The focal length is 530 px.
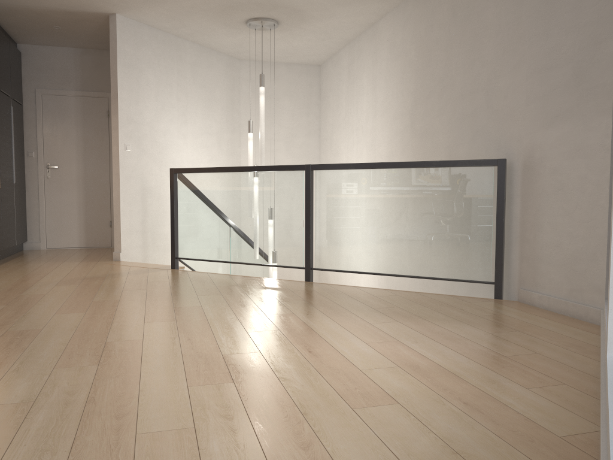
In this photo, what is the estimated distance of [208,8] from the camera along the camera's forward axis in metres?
5.60

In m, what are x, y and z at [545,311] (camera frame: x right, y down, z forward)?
(1.54, 0.52, 3.42)

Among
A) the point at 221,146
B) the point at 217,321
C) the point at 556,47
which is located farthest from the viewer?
the point at 221,146

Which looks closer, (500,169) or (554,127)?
(554,127)

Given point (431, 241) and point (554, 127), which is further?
point (431, 241)

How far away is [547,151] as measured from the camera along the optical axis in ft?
11.3

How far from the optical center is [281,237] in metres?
4.69

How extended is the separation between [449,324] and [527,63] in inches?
74.8

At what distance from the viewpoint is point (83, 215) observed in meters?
7.28

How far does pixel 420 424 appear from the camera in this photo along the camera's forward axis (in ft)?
5.68

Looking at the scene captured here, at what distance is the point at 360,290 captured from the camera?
4.16m

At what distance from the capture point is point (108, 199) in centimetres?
735

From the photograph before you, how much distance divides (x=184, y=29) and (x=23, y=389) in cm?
523

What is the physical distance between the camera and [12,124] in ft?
21.1

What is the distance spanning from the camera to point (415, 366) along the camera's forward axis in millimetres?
2310

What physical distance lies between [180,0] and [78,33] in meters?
1.90

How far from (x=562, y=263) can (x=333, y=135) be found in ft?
15.2

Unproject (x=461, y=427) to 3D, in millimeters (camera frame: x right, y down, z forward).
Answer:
(497, 636, 1706)

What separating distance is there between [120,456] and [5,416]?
551 mm

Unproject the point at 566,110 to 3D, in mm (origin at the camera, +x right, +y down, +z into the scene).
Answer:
(1608, -738, 3282)

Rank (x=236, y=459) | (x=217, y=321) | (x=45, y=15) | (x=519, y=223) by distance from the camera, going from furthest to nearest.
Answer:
(x=45, y=15) > (x=519, y=223) > (x=217, y=321) > (x=236, y=459)

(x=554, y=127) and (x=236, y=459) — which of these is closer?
(x=236, y=459)

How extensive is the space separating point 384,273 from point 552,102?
5.66 feet
